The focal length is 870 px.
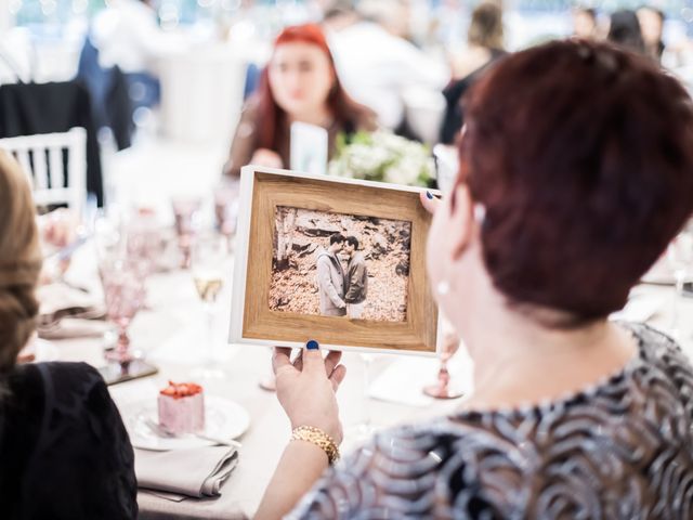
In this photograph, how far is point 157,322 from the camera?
6.93ft

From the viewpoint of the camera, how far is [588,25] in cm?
691

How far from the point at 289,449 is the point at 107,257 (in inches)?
33.5

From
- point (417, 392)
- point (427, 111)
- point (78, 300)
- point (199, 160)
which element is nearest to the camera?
point (417, 392)

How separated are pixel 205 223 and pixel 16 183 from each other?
1885mm

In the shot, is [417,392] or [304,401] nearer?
[304,401]

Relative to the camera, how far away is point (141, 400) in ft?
5.45

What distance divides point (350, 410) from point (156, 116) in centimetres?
776

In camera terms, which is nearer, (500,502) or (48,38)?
(500,502)

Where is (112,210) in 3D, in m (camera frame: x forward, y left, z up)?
(2.66, 0.72, 0.15)

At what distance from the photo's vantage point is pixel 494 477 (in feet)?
2.75

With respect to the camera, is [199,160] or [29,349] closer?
[29,349]

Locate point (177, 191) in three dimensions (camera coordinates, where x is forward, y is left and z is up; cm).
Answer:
(685, 133, 54)

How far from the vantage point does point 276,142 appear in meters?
3.39

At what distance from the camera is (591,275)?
85cm

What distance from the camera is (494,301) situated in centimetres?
92

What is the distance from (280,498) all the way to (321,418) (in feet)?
0.50

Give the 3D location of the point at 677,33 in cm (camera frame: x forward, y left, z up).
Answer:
(980, -373, 255)

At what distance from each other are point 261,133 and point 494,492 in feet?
8.72

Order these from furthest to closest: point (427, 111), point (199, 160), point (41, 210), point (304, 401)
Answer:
point (199, 160), point (427, 111), point (41, 210), point (304, 401)

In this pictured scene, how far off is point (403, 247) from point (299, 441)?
0.37 m

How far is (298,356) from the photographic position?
4.48 ft

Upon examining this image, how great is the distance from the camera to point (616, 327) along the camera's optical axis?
106cm
